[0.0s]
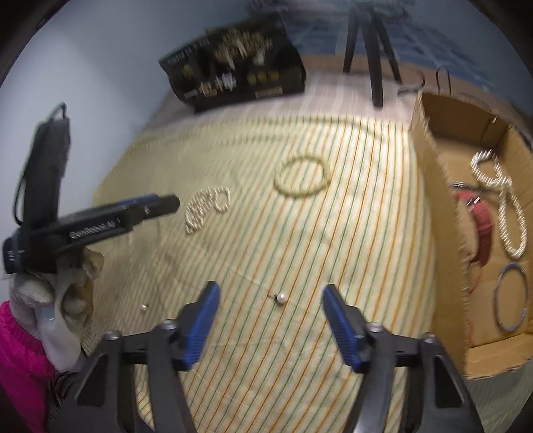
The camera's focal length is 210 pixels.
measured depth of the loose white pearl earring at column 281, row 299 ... 167 millimeters
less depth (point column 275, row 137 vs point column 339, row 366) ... point column 339, row 366
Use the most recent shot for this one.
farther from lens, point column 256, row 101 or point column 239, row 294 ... point column 256, row 101
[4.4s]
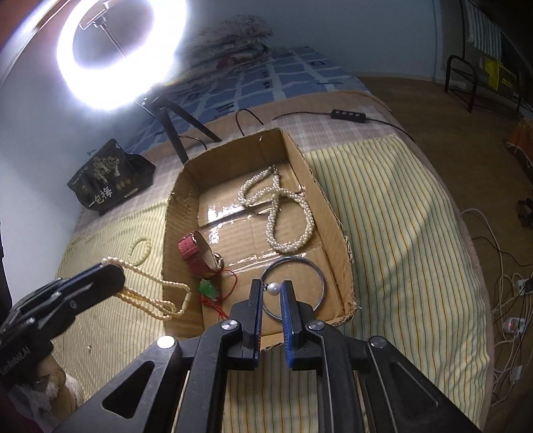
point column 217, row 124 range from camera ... 470 millimeters
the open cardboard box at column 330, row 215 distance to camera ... 179 millimeters
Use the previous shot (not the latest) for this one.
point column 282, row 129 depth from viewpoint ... 247 millimeters
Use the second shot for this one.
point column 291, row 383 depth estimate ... 162 millimeters
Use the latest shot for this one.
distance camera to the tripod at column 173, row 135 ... 333 millimeters
